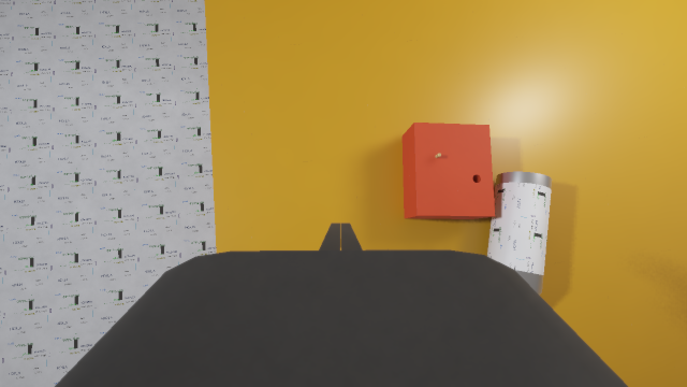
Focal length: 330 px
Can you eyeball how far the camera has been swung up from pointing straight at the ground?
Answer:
around 10°
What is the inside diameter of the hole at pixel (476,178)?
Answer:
around 0.4 in
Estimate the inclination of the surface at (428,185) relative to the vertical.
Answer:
around 90°
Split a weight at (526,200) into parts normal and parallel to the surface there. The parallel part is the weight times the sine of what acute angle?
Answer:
around 22°
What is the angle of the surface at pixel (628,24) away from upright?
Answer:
around 90°
